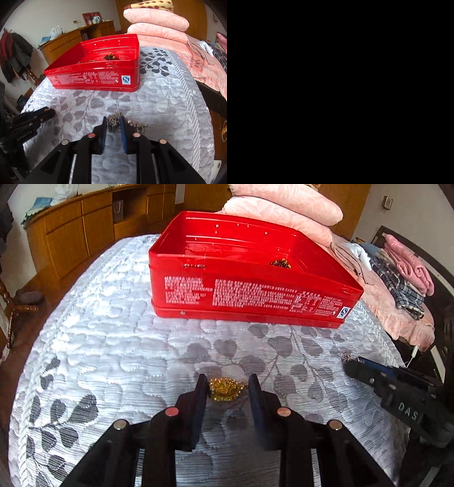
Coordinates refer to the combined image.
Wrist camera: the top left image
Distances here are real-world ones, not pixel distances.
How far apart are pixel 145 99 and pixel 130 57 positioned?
17.4 cm

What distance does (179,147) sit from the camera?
80 mm

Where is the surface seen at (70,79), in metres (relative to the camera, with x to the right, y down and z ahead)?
(-0.095, -0.038, 0.172)

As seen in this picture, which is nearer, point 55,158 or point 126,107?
point 55,158

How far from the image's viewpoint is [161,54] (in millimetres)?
250

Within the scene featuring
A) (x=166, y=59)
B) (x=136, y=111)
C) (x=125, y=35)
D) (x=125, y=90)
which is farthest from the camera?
(x=125, y=35)

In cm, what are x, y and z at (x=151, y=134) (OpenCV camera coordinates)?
(5.3, 5.3, 10.6)

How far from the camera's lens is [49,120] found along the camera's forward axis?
0.15 m

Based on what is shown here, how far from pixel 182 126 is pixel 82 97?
196mm

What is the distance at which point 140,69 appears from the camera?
20.7 cm

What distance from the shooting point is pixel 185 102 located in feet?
0.40

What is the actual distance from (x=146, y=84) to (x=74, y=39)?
1790 millimetres

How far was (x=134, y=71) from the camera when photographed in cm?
12.8

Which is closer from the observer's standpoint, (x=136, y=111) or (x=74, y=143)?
(x=74, y=143)

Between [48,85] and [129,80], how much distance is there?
0.28 meters

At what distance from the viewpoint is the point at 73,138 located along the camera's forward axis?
120mm

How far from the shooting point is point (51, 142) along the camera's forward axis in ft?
0.38
